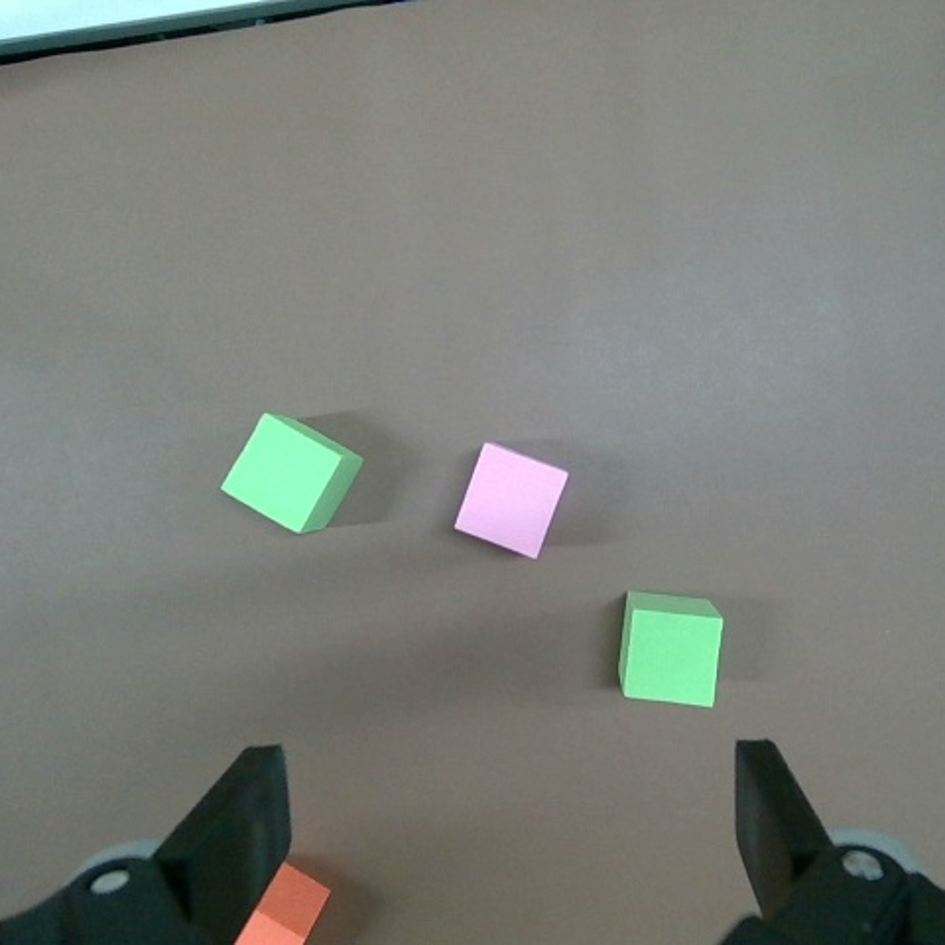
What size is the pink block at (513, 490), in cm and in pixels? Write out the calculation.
Actual size: about 5.9 cm
Edges: (494, 542), (526, 457)
Size in the image = sqrt((526 - 494)^2 + (542 - 457)^2) = 91 px
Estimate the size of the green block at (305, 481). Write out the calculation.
Actual size: about 7.1 cm
Edges: (245, 447), (339, 501)
Size in the image = sqrt((339 - 245)^2 + (501 - 447)^2) = 108 px
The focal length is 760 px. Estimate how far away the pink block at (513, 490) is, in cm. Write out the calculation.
Distance = focal length * actual size / size in the image = 760 * 5.9 / 91 = 49.3 cm
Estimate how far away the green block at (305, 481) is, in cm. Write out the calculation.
Distance = focal length * actual size / size in the image = 760 * 7.1 / 108 = 50.0 cm
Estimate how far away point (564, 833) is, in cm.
56.9
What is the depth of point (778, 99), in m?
0.545
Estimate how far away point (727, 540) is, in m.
0.559
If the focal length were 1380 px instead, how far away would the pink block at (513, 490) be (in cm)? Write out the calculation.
Distance = focal length * actual size / size in the image = 1380 * 5.9 / 91 = 89.5 cm
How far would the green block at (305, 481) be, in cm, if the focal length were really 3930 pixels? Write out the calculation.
Distance = focal length * actual size / size in the image = 3930 * 7.1 / 108 = 258.4 cm
